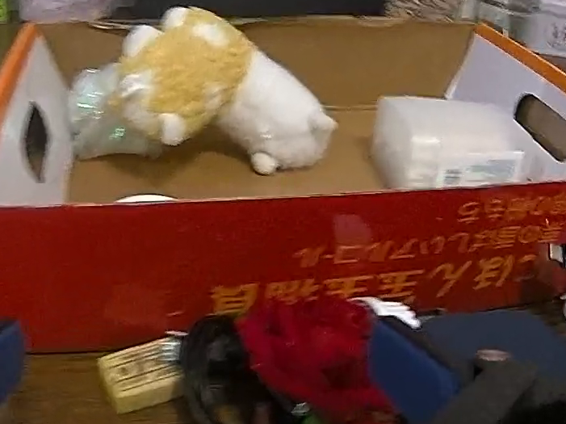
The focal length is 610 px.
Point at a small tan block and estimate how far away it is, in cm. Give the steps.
Position in the image: (137, 367)
Edges: (103, 389), (178, 364)
Size in pixels = sqrt((178 - 103)^2 + (389 - 364)^2) = 79 px
True size: about 2.9 cm
Distance = focal length * true size / size in pixels = 610 * 2.9 / 79 = 22.4 cm
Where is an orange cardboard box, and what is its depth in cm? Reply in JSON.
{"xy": [286, 265], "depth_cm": 21.4}
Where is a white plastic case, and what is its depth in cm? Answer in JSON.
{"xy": [447, 137], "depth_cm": 31.9}
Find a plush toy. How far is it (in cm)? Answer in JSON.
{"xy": [209, 86], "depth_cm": 31.8}
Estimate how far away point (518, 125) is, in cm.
33.6
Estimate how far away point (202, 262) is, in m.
0.209
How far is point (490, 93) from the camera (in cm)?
40.0
